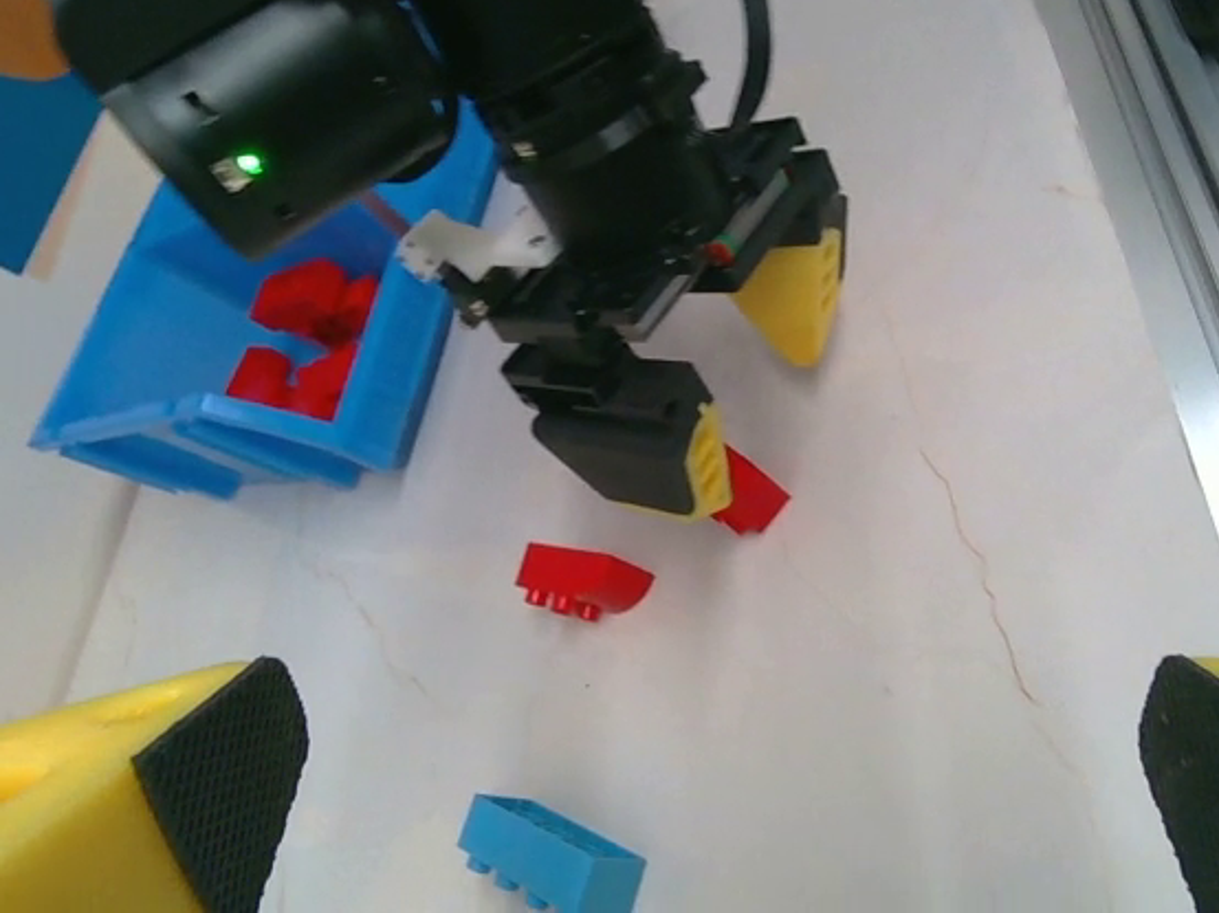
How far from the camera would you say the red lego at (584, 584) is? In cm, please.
About 34.2 centimetres
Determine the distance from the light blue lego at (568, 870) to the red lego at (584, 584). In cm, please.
About 10.0 centimetres
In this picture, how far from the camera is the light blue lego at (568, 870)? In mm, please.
About 291 millimetres
